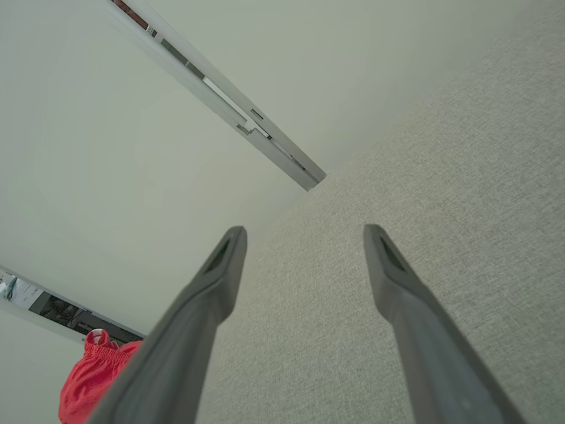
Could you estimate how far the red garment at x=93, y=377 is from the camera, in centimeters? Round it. I'd estimate 49 centimeters.
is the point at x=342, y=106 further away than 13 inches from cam Yes.
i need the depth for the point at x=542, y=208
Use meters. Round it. 0.18 meters, roughly.
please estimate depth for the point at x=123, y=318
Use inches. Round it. 47 inches from the camera.
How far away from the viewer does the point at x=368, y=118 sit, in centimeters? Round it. It's about 71 centimeters away.
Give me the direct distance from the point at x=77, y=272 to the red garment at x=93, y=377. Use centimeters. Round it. Straight line: 71 centimeters.
